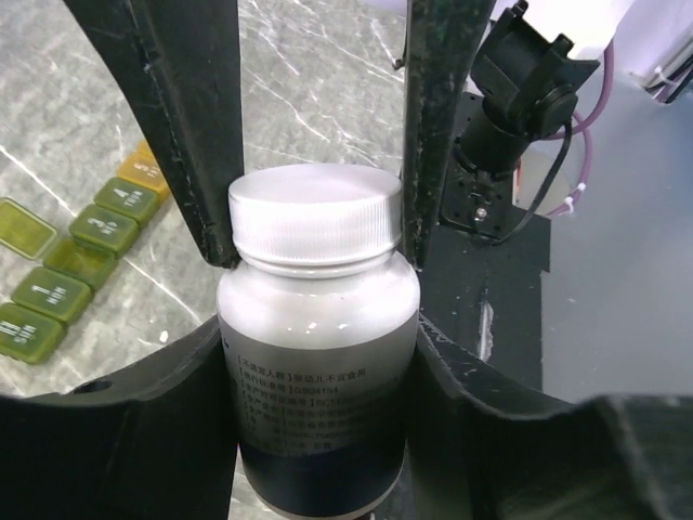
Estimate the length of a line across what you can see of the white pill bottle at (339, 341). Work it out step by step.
Actual size ~ 4.5 cm
Endpoints: (223, 339), (414, 343)
Apparent size = sqrt((414 - 223)**2 + (343 - 339)**2) = 191 px
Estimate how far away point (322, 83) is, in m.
0.469
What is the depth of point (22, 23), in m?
0.429
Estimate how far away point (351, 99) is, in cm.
46.6
